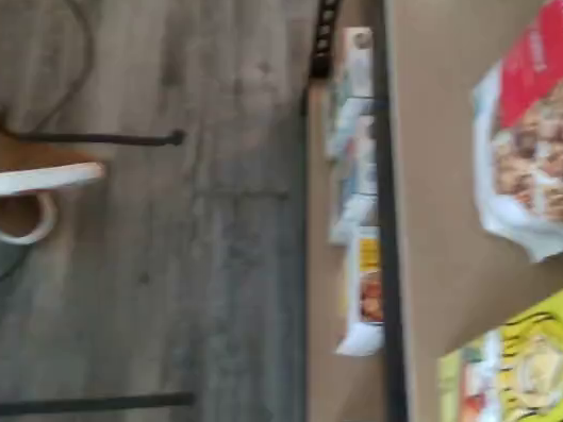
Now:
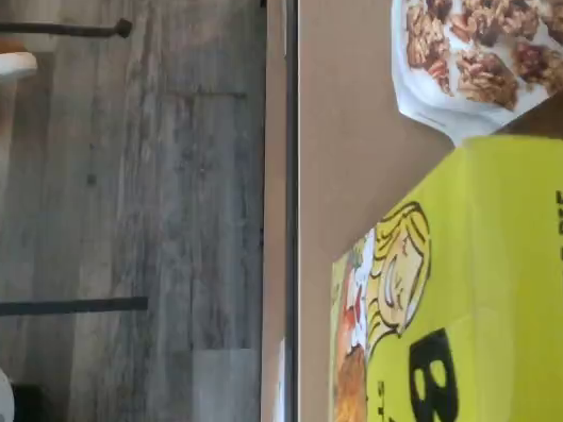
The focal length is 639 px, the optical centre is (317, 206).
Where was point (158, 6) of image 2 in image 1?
[207, 117]
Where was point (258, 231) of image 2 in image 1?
[301, 326]
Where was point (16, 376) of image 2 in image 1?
out of view
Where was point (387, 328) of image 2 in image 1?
[528, 411]
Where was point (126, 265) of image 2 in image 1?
[175, 360]
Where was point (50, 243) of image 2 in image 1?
[104, 339]
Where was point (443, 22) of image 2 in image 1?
[530, 161]
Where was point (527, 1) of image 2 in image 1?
out of view
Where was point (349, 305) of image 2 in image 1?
[470, 394]
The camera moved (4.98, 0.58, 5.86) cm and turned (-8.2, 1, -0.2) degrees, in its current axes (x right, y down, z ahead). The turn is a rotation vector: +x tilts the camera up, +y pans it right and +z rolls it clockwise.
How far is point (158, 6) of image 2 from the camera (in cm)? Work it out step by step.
In image 1: (207, 117)
Lens distortion: small
Corrected for the turn = (207, 117) rotated by (8.2, -1, 0.2) degrees = (192, 20)
Disparity in x = 192 - 158 = 34 px
Pixels from centre = 192 - 317 = -125 px
Depth = (focal length * move right - pixels from centre * move ahead) / disparity = (639 * 4.98 - (-125) * 5.86) / 34 = (3182.22 - (-732.5)) / 34 = 3914.72 / 34 = 115.1 cm
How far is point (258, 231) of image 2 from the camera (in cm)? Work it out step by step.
In image 1: (301, 326)
Lens distortion: small
Corrected for the turn = (301, 326) rotated by (8.2, -1, 0.2) degrees = (290, 233)
Disparity in x = 290 - 258 = 32 px
Pixels from centre = 290 - 317 = -27 px
Depth = (focal length * move right - pixels from centre * move ahead) / disparity = (639 * 4.98 - (-27) * 5.86) / 32 = (3182.22 - (-158.22)) / 32 = 3340.44 / 32 = 104.4 cm
